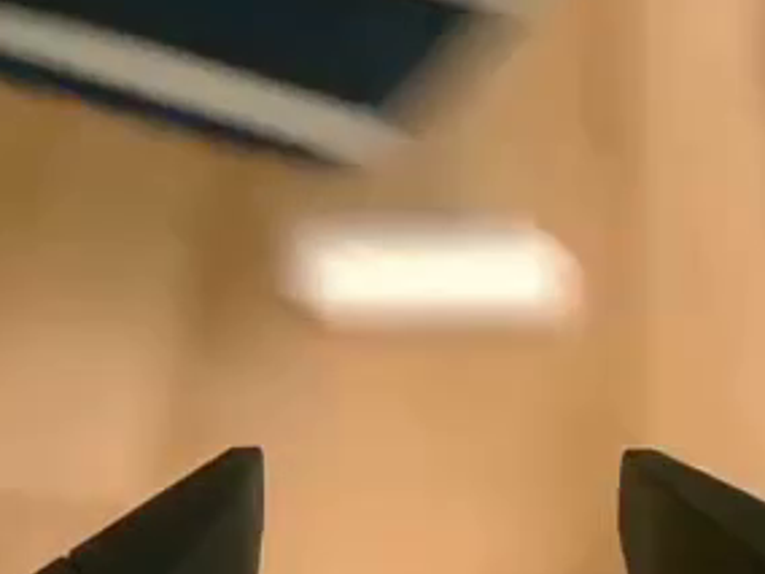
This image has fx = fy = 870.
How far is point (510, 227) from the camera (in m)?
0.277
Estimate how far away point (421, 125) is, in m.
0.282
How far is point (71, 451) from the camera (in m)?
0.219
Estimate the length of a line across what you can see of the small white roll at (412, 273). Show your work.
True size ≈ 9.3 cm
Opposite edges: (286, 273), (577, 273)
Size in the image = 577 - 286 = 291 px
